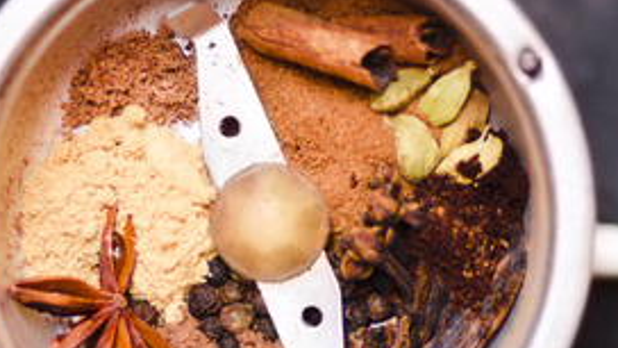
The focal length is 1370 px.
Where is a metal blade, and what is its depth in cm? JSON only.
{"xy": [291, 296], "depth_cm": 19.7}
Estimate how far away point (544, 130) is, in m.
0.165
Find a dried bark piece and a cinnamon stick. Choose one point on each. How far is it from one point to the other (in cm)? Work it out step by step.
Dried bark piece: at (453, 337), depth ~ 19.2 cm
Cinnamon stick: at (316, 44), depth ~ 19.1 cm
Gap across the image ~ 4.5 cm
Depth gap = 19.2 - 19.1 = 0.1 cm
Straight-line distance = sqrt(gap across the image**2 + depth gap**2) = sqrt(4.5**2 + 0.1**2) = 4.5 cm
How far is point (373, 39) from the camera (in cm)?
18.8
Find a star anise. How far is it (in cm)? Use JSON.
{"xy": [103, 324], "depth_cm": 19.6}
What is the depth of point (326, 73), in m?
0.195
